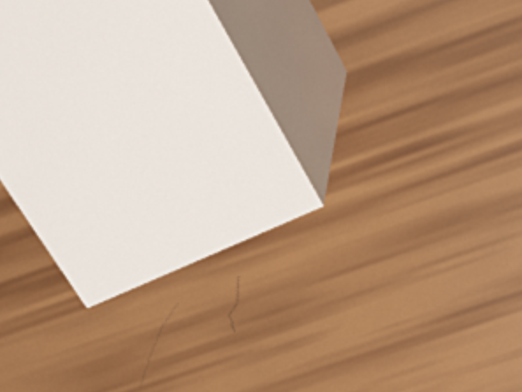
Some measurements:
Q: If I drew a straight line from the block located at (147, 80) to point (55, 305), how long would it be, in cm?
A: roughly 12.9 cm
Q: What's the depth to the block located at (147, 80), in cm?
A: roughly 21.6 cm
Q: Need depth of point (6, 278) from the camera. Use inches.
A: roughly 12.9 in
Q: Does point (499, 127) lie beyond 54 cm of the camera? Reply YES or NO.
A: NO
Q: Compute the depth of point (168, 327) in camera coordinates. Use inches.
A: roughly 12.9 in
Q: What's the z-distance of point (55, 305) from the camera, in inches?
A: roughly 13.0 in
